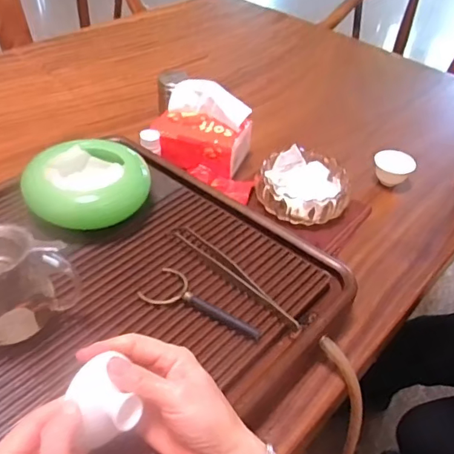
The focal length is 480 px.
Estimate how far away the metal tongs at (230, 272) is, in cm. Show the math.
Edges: (178, 229), (300, 326)
Physical span: about 16.8 cm
Apparent span = sqrt((300 - 178)^2 + (326 - 229)^2) = 156 px
Depth = focal length * physical span / apparent span = 480 * 16.8 / 156 = 51.7 cm
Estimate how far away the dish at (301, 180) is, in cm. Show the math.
Edges: (255, 185), (348, 185)
Physical span: about 13.1 cm
Apparent span = 348 - 255 = 93 px
Depth = focal length * physical span / apparent span = 480 * 13.1 / 93 = 67.6 cm
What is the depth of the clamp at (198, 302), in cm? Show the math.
Edges: (137, 292), (260, 334)
Physical span: about 13.2 cm
Apparent span = sqrt((260 - 137)^2 + (334 - 292)^2) = 130 px
Depth = focal length * physical span / apparent span = 480 * 13.2 / 130 = 48.7 cm
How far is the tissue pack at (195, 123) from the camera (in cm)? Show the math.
Edges: (151, 126), (251, 126)
Physical span: about 14.8 cm
Apparent span = 251 - 151 = 100 px
Depth = focal length * physical span / apparent span = 480 * 14.8 / 100 = 71.0 cm
